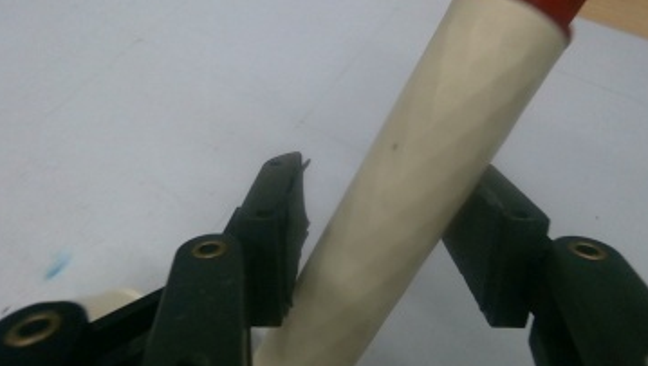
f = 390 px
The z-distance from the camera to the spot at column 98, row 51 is 24 cm.
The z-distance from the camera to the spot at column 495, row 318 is 8 cm.
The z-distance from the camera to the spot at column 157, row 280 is 17 cm.
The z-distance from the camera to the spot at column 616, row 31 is 25 cm.
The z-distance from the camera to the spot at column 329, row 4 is 25 cm.
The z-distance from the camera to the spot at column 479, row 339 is 15 cm.
